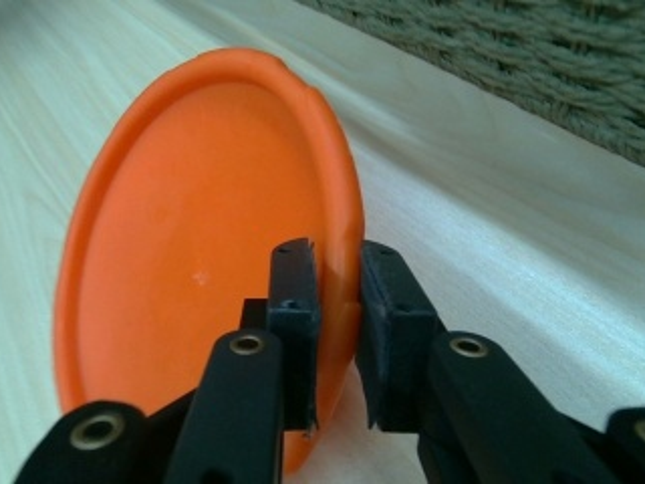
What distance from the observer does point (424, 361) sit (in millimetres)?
75

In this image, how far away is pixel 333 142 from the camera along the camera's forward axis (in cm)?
11.0

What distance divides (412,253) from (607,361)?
0.06m

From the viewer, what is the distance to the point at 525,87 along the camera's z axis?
15.6cm

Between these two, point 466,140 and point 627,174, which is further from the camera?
point 466,140

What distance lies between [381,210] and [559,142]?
6.4 centimetres

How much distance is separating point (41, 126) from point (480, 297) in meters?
0.27

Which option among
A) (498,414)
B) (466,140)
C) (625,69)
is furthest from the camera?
(466,140)

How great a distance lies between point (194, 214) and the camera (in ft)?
0.56

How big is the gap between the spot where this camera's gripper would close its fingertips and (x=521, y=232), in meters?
0.07

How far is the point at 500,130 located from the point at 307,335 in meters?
0.13

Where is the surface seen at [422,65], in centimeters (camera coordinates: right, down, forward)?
(4.2, -7.5, 18.9)

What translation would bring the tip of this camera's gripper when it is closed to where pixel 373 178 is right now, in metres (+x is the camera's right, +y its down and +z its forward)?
(0.020, -0.031, 0.059)

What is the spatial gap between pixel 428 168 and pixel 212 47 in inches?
5.83

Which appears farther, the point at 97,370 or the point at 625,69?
the point at 97,370

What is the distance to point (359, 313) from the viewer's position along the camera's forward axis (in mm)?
90

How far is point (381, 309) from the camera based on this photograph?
0.248 ft

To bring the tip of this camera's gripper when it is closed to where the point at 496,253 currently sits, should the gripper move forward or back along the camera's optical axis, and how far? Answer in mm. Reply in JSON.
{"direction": "forward", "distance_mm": 33}

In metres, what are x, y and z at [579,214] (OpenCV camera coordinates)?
(0.080, -0.009, 0.144)

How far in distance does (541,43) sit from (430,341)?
0.11 metres

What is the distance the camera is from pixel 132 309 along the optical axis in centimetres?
17.1

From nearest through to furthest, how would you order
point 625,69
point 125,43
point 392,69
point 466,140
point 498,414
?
point 498,414 < point 625,69 < point 466,140 < point 392,69 < point 125,43

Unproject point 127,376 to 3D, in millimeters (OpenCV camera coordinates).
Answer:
(-74, 51, 161)

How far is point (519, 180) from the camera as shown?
154 mm

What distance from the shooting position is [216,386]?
0.06m

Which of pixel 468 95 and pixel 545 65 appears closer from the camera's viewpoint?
pixel 545 65

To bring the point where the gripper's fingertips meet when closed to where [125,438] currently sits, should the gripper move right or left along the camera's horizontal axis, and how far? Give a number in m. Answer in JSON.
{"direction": "left", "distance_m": 0.024}
